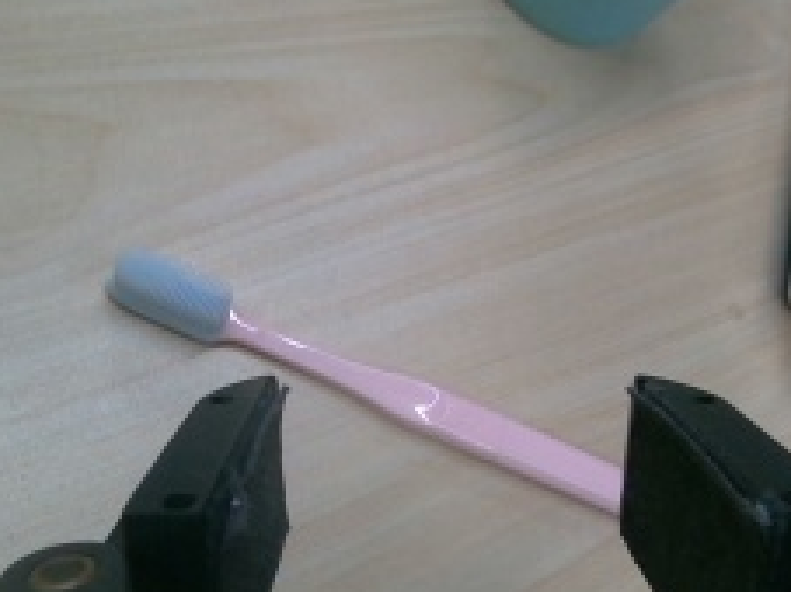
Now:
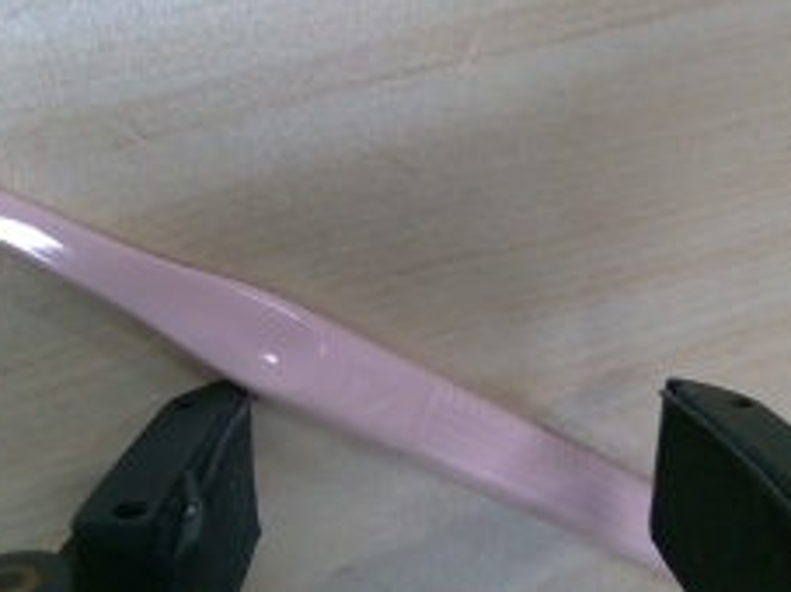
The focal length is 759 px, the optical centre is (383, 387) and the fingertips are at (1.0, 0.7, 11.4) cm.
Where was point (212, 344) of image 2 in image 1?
[391, 403]
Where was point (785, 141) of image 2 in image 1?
[644, 291]
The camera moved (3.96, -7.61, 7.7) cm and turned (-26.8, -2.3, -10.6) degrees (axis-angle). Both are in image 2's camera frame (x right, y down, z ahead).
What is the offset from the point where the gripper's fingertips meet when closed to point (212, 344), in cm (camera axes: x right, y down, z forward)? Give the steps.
Match in image 1: (391, 403)
Lens distortion: small
Without the rotation = (391, 403) rotated by (26.8, 2.3, 10.6) degrees = (457, 30)
Disparity in y = 30 − 344 = -314 px
Pixels from centre = 30 − 387 = -357 px
Depth = (focal length × move down − pixels from centre × move ahead) / disparity = (759 × (-7.61) − (-357) × 7.7) / (-314) = (-5775.99 − (-2748.9)) / (-314) = -3027.09 / (-314) = 9.6 cm
Right of the camera = (x − centre x) × depth / focal length = (212 − 383) × 9.6 / 759 = -2.2 cm
Down from the camera = (y − centre y) × depth / focal length = (344 − 387) × 9.6 / 759 = -0.5 cm
From the fingertips = (right, down, depth) − fingertips = (-2.2, -0.5, 9.6) − (1.0, 0.7, 11.4) = (-3.2, -1.2, -1.8) cm
Between the fingers? maybe
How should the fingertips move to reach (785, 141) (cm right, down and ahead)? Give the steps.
Match in image 1: (644, 291)
Lens distortion: small
Without the rotation = (644, 291) rotated by (26.8, 2.3, 10.6) degrees = (782, -59)
Disparity in y = -59 − 141 = -200 px
Pixels from centre = -59 − 387 = -446 px
Depth = (focal length × move down − pixels from centre × move ahead) / disparity = (759 × (-7.61) − (-446) × 7.7) / (-200) = (-5775.99 − (-3434.2)) / (-200) = -2341.79 / (-200) = 11.7 cm
Right of the camera = (x − centre x) × depth / focal length = (785 − 383) × 11.7 / 759 = 6.2 cm
Down from the camera = (y − centre y) × depth / focal length = (141 − 387) × 11.7 / 759 = -3.8 cm
From the fingertips = (right, down, depth) − fingertips = (6.2, -3.8, 11.7) − (1.0, 0.7, 11.4) = (5.2, -4.5, 0.3) cm
Between the fingers? no
